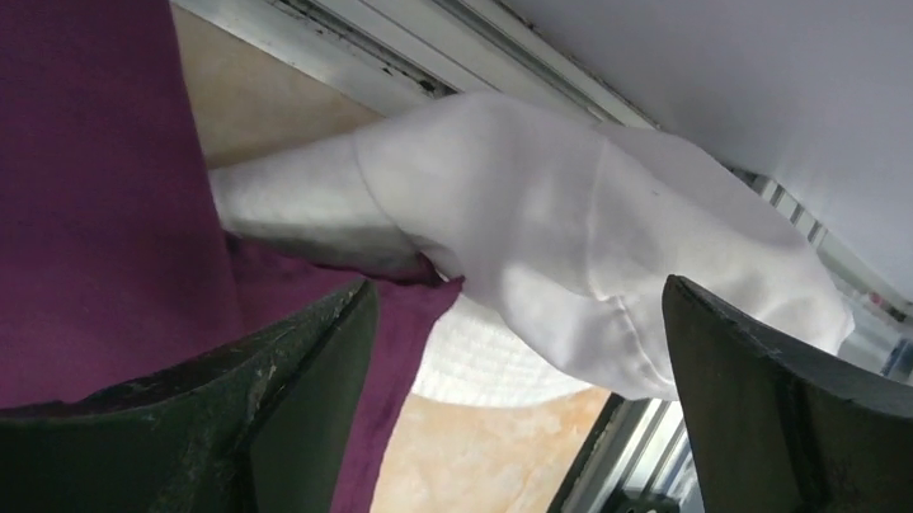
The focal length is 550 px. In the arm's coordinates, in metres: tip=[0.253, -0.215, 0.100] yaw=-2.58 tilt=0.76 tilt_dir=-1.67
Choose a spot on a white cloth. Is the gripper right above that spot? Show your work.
White cloth: pixel (561, 208)
Spot straight below the gripper: (466, 248)
Error right in the picture ≈ 0.021 m
Error up in the picture ≈ 0.016 m
Picture right, in the arm's axes = (cos(yaw), sin(yaw)) = (cos(-2.58), sin(-2.58)) = (-0.846, -0.533)
Picture up, in the arm's axes = (-sin(yaw), cos(yaw)) = (0.533, -0.846)
Move = error right * picture right + error up * picture up = 0.021 * (-0.846, -0.533) + 0.016 * (0.533, -0.846) = (-0.009, -0.025) m
New position = tip + move = (0.253, -0.215) + (-0.009, -0.025) = (0.244, -0.240) m
Length of the move = sqrt((-0.009)^2 + (-0.025)^2) = 0.027 m
Lined up (within 0.02 m)? 0.027 >= 0.02, so no
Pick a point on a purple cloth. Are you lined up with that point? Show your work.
Purple cloth: pixel (127, 293)
Spot straight below the gripper: (466, 248)
Error right in the picture ≈ -0.094 m
Error up in the picture ≈ -0.005 m
Picture right, in the arm's axes = (cos(yaw), sin(yaw)) = (cos(-2.58), sin(-2.58)) = (-0.846, -0.533)
Picture up, in the arm's axes = (-sin(yaw), cos(yaw)) = (0.533, -0.846)
Move = error right * picture right + error up * picture up = -0.094 * (-0.846, -0.533) + (-0.005) * (0.533, -0.846) = (0.077, 0.054) m
New position = tip + move = (0.253, -0.215) + (0.077, 0.054) = (0.330, -0.161) m
Length of the move = sqrt(0.077^2 + 0.054^2) = 0.094 m
Lined up (within 0.02 m)? 0.094 >= 0.02, so no
